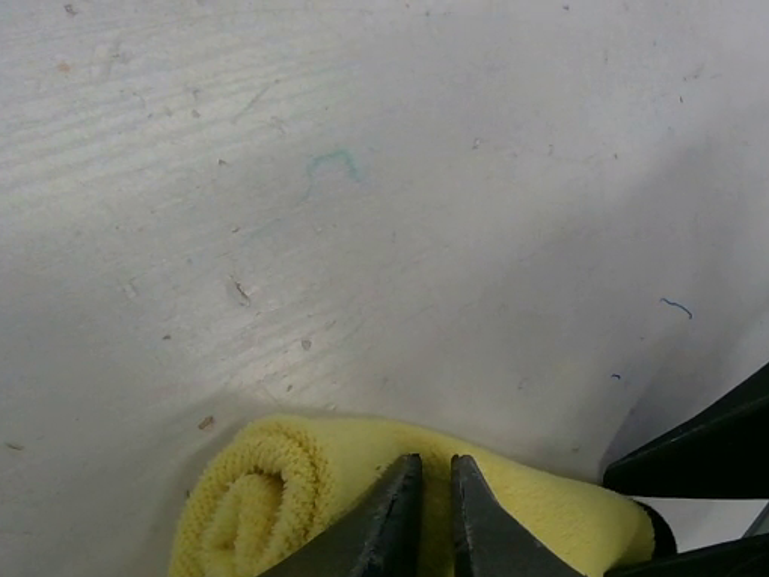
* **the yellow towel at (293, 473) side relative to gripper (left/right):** Left
